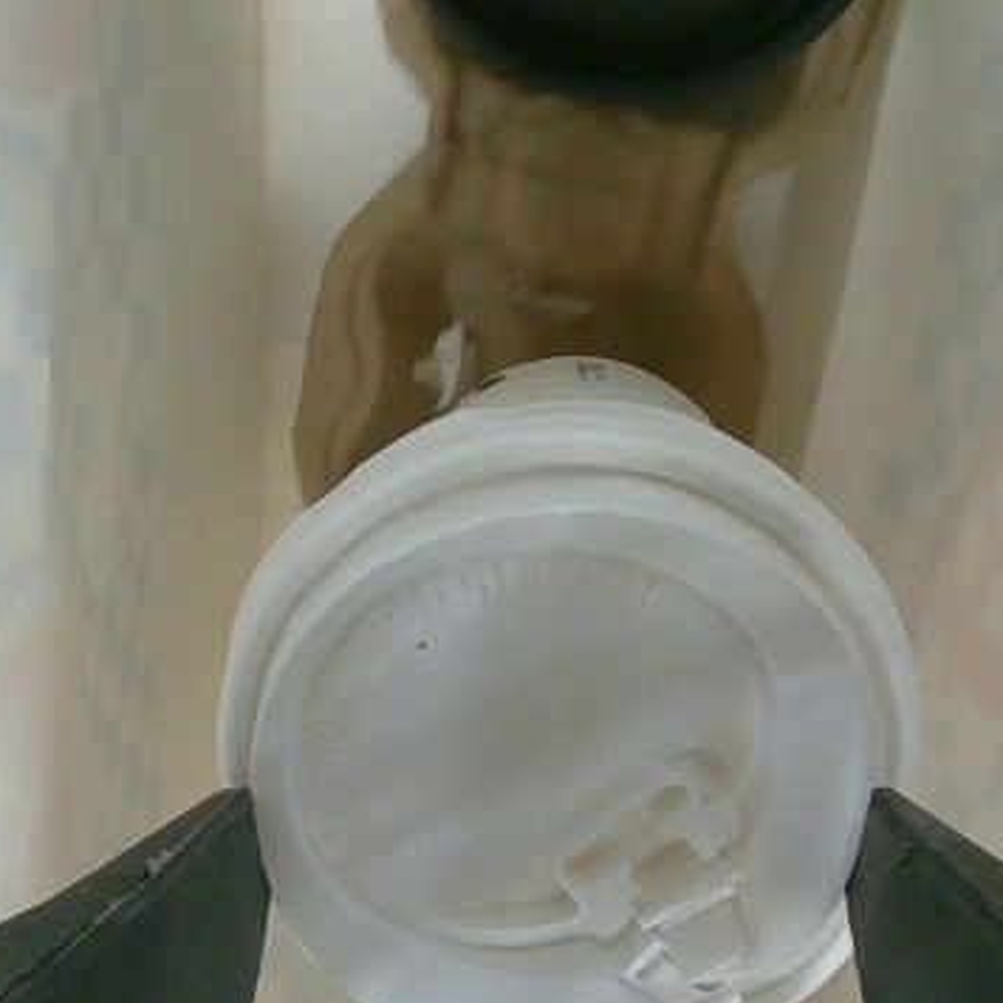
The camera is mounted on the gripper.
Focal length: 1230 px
Not the length, the width: how wide is the white lid?
Answer:
8.6 centimeters.
What's the camera's distance to the white lid?
Answer:
14.0 centimeters.
